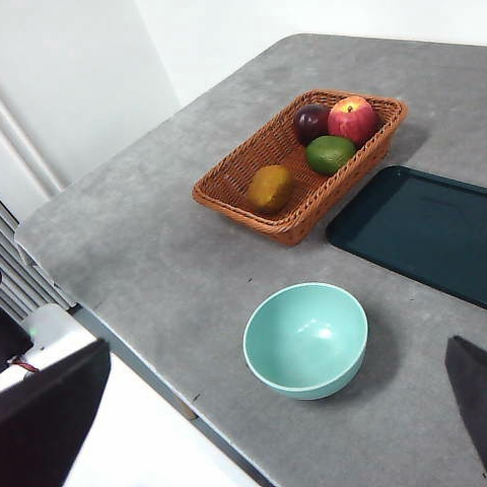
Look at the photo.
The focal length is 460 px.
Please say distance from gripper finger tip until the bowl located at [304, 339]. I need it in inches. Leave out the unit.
14.4

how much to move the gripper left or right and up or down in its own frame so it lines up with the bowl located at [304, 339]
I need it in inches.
1.1 right, then 7.8 down

